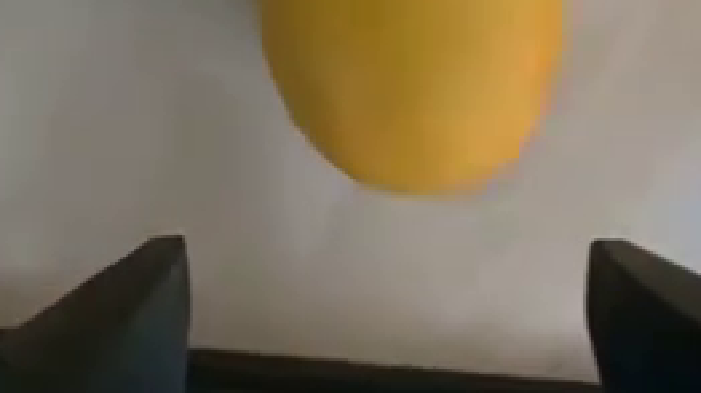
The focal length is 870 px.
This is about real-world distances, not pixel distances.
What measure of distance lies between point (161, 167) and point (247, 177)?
0.02 metres

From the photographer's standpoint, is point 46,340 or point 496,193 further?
point 496,193

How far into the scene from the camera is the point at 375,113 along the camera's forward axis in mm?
147

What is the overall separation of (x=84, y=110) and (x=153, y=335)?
12.2cm

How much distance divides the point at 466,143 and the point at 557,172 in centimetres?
9.7

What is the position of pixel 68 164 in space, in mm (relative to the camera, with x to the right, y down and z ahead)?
(-68, -8, 205)

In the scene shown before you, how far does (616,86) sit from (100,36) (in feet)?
0.42

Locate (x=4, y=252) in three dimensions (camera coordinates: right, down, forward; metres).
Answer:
(-0.089, 0.014, 0.219)

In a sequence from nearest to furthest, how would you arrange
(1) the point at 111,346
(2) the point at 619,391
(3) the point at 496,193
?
1. (1) the point at 111,346
2. (2) the point at 619,391
3. (3) the point at 496,193

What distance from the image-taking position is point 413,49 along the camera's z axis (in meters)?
0.14

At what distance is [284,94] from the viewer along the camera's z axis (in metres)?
0.16

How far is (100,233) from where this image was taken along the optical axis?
0.725ft

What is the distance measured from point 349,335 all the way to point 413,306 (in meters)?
0.02

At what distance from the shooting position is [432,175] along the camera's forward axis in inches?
6.15

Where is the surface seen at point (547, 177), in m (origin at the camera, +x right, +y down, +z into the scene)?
(0.053, -0.006, 0.242)

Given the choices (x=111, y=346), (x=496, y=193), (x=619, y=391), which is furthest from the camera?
(x=496, y=193)

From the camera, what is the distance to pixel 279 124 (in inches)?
8.28

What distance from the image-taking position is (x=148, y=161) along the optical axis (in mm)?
209

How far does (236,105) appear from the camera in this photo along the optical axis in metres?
0.20

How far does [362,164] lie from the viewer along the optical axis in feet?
0.51

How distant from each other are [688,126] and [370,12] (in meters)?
0.14

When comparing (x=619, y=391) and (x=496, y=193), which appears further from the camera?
(x=496, y=193)

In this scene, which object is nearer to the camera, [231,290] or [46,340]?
[46,340]
